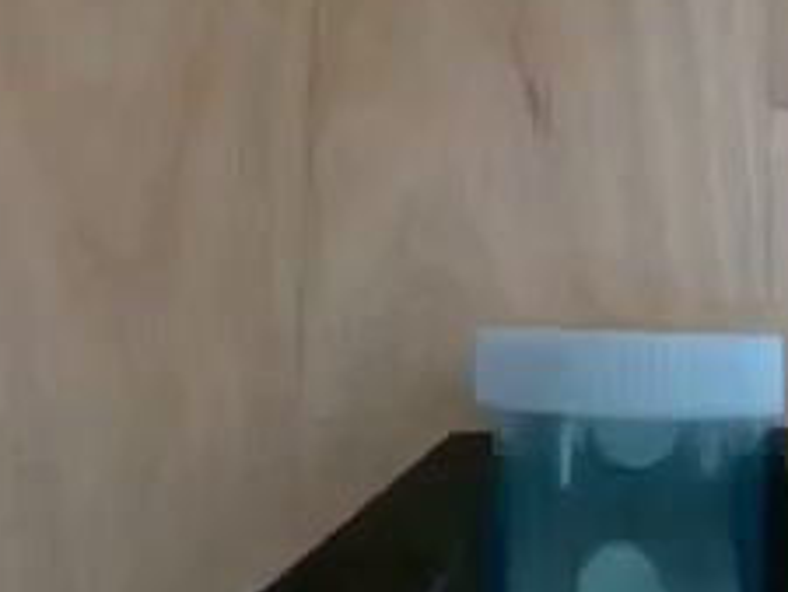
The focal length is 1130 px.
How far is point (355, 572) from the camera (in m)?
0.073
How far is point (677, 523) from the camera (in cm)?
9.6
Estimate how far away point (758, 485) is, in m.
0.099
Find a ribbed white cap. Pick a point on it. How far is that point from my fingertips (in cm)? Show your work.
Where the fingertips would meet: pixel (617, 471), depth ~ 10.9 cm
Ribbed white cap: pixel (548, 373), depth ~ 9.6 cm
Forward = object depth - fingertip depth = 9.6 - 10.9 = -1.3 cm
Right of the fingertips ~ -0.7 cm
Down from the fingertips ~ -1.1 cm
Distance = sqrt(forward**2 + right**2 + down**2) = sqrt((-1.3)**2 + (-0.7)**2 + (-1.1)**2) = 1.8 cm
